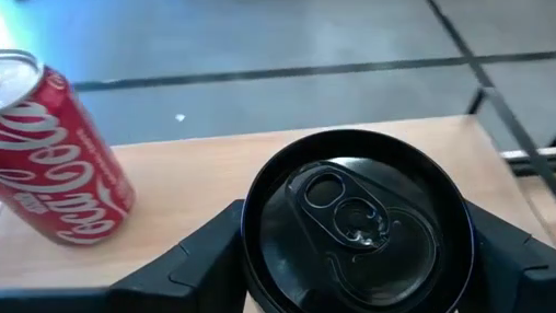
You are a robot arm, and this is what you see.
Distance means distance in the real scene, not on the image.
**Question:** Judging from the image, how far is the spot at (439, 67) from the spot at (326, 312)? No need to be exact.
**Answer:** 85 inches

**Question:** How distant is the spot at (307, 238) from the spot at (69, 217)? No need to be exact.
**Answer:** 8 inches

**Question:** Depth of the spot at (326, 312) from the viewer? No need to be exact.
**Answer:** 3 inches

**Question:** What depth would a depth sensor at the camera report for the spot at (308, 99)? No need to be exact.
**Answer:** 72 inches

